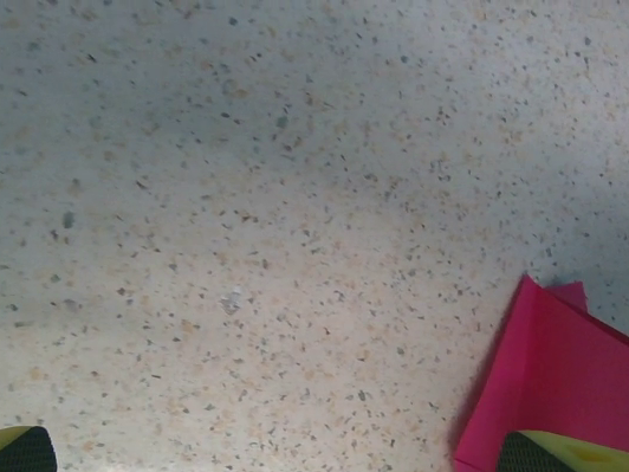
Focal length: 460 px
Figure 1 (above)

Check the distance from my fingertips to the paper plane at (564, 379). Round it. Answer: 19 cm
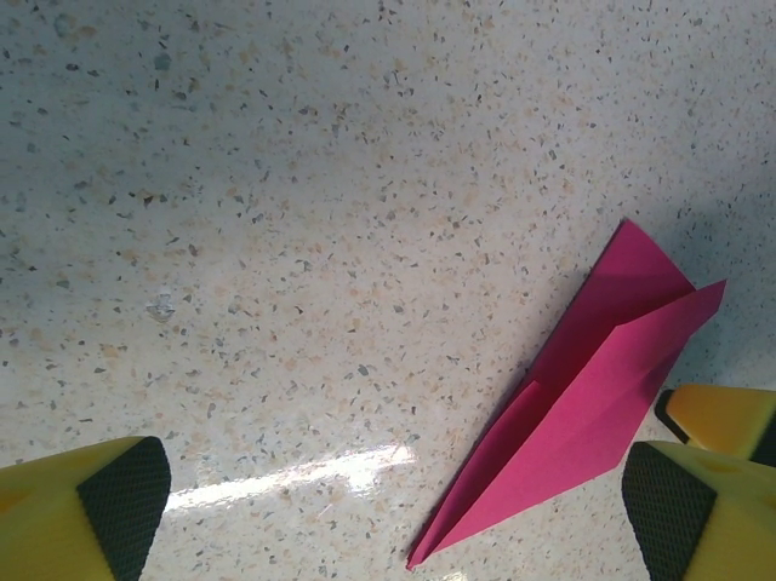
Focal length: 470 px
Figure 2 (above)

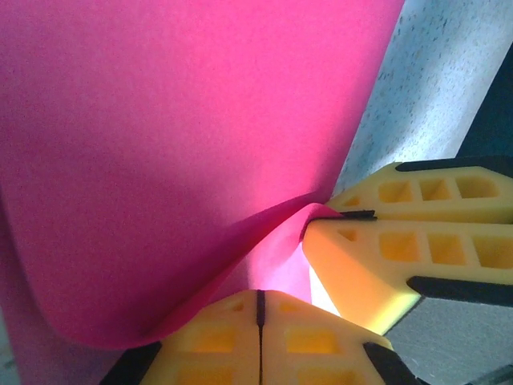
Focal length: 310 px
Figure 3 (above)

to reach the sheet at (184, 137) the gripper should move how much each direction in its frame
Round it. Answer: 1 cm to the left, 6 cm up, 2 cm back
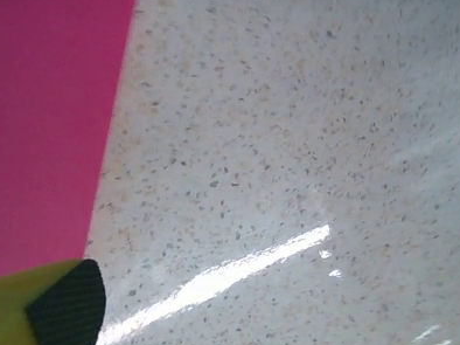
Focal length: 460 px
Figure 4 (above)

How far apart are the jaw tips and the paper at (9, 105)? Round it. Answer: 18 cm
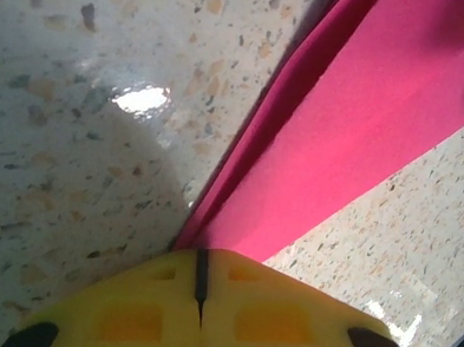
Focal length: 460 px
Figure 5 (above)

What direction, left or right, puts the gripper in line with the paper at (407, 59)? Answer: right
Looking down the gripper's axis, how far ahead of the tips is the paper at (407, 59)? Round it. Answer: 3 cm
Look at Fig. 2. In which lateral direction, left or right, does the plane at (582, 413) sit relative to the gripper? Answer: right
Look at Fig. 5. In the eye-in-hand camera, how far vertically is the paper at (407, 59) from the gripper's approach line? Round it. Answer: 3 cm up
